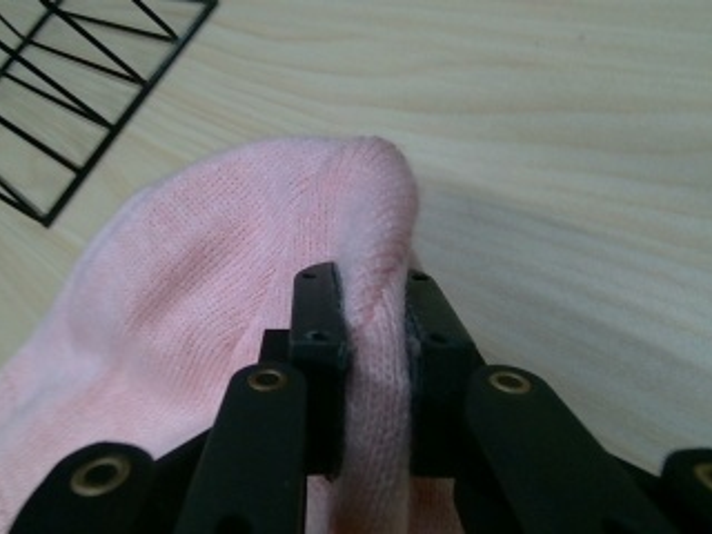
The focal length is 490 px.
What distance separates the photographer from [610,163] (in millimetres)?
154

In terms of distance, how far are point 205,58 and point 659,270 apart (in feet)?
0.758

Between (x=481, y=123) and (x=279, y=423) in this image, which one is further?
(x=481, y=123)

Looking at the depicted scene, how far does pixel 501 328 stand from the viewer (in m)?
0.146

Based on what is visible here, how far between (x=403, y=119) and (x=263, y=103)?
0.072 meters

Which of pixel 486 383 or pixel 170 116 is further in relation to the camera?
pixel 170 116

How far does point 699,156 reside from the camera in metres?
0.146

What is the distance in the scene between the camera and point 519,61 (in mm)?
182

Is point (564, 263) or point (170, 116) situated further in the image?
point (170, 116)

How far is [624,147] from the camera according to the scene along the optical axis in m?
0.155

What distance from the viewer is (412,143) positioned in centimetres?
18.4

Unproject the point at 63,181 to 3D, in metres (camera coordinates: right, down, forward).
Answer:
(-0.165, -0.049, 0.258)

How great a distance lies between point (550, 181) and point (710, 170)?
4.0 cm

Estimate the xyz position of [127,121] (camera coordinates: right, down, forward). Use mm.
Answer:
(-127, -81, 258)

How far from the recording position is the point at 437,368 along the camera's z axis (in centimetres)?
7.6

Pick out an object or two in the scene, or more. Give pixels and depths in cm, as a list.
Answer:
- knit (374,334): 8.3 cm

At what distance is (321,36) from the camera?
8.96 inches
